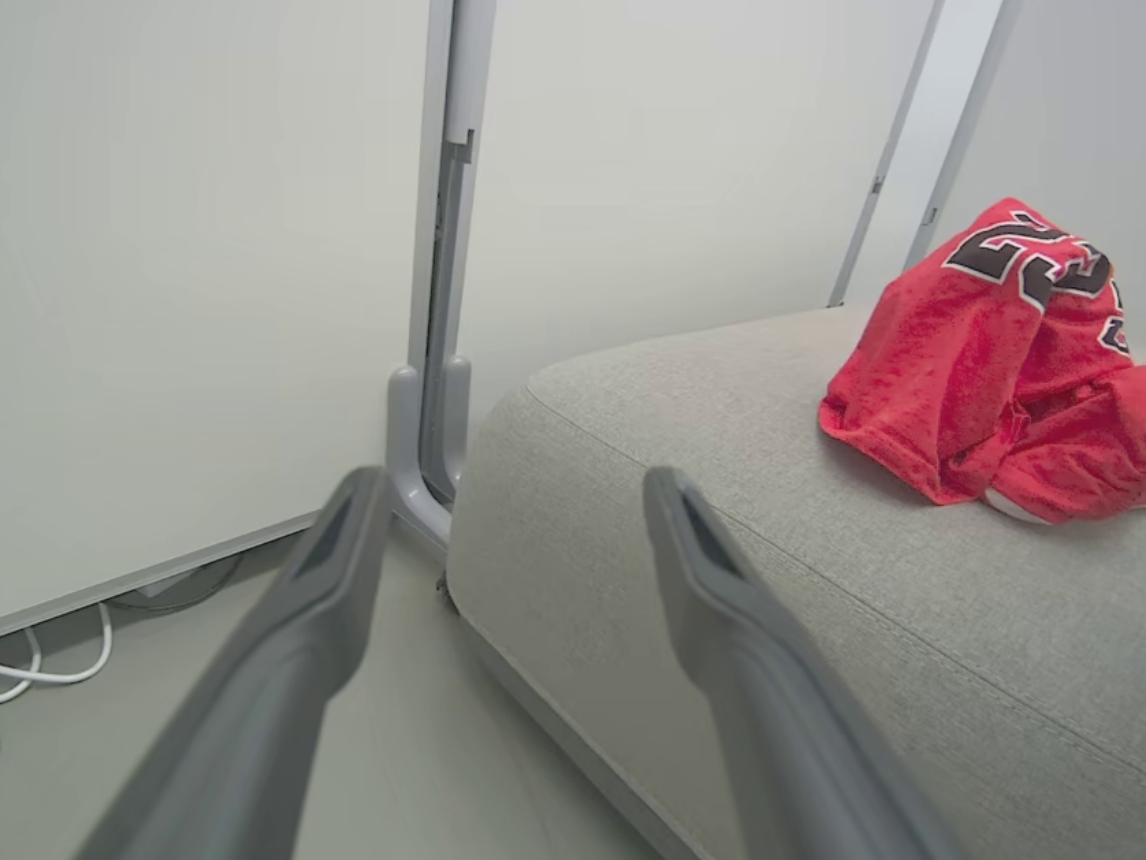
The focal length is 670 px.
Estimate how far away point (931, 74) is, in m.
1.284
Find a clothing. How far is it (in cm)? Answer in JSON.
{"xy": [993, 395], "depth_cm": 38.9}
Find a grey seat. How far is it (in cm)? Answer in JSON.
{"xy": [1083, 662], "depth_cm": 30.9}
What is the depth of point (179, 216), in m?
0.547
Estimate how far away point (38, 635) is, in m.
0.660
